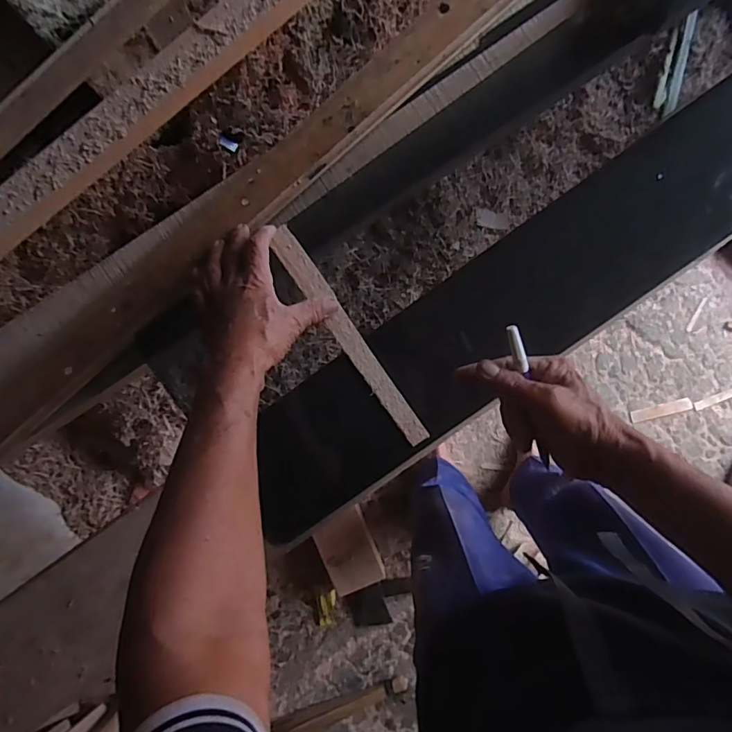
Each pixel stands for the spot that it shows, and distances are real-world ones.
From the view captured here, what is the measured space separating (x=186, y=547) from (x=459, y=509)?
472 mm

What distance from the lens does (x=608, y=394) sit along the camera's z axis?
1199mm

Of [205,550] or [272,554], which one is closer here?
[205,550]

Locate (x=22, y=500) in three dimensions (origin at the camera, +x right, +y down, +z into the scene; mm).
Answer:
(-704, 275, 1010)

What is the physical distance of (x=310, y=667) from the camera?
1.20m

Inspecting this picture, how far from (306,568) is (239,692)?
106.0 centimetres

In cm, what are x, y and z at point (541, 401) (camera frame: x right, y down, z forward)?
(13.7, 2.7, 38.5)

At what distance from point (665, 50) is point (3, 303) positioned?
4.643 feet

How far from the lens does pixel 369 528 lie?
1208 mm

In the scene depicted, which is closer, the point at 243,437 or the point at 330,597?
the point at 243,437

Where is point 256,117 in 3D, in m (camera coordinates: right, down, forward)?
(-0.177, -0.401, 0.795)

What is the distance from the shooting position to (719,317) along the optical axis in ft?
3.90

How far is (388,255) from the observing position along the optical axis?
102.2 centimetres

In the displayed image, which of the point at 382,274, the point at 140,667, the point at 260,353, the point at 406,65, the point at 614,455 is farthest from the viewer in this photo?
the point at 382,274

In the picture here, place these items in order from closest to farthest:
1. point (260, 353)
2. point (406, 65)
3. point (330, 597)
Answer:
point (260, 353)
point (406, 65)
point (330, 597)

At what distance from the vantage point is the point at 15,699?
552mm

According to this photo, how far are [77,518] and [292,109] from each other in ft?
3.15

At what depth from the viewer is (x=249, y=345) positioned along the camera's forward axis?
1.398ft

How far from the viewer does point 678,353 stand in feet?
3.93

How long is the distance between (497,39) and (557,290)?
289 mm

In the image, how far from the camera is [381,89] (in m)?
0.53

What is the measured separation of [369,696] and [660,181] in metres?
1.25

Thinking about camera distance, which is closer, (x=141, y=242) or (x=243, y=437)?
(x=243, y=437)
